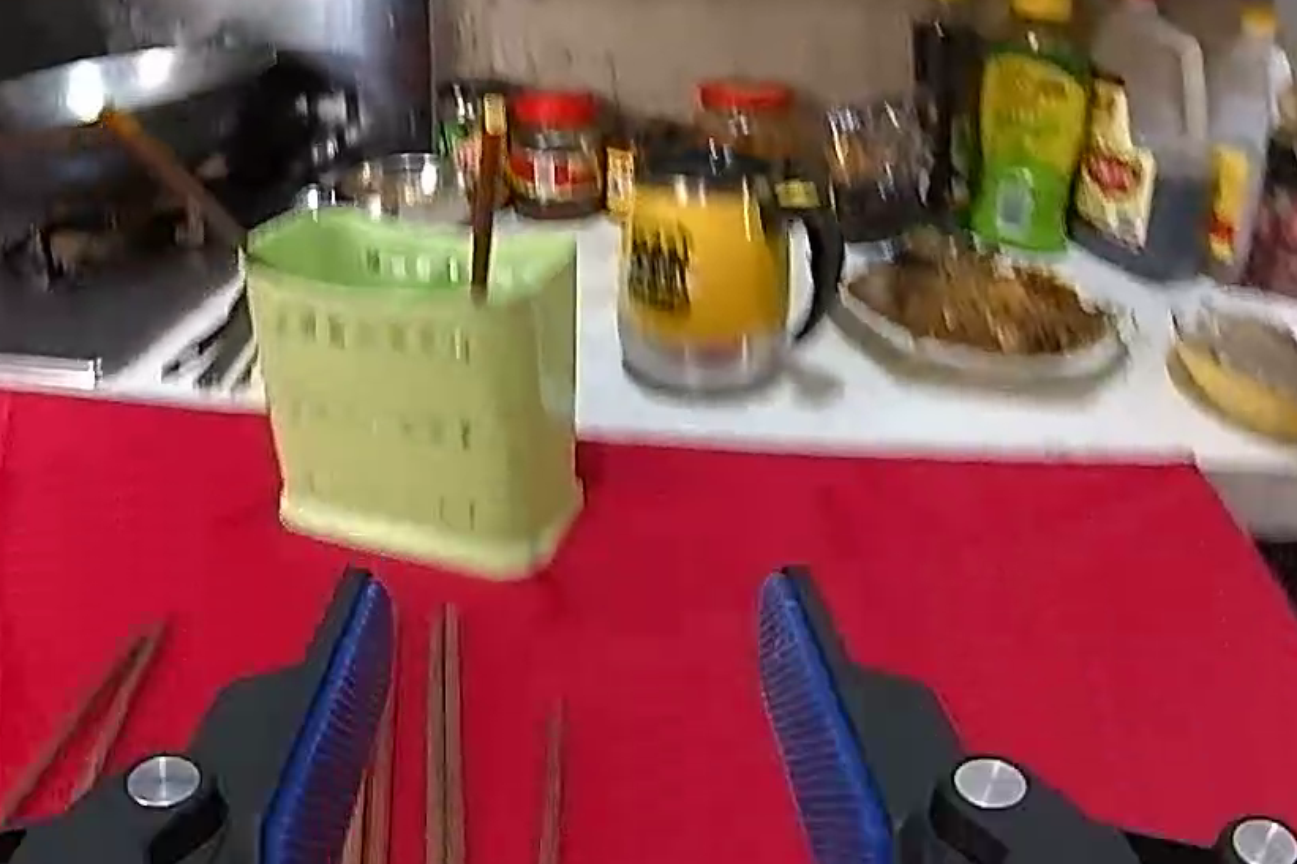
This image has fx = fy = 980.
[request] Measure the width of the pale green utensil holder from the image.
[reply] 14.0cm.
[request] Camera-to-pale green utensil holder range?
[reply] 40.4cm.
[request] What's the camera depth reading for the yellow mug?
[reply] 52.6cm.
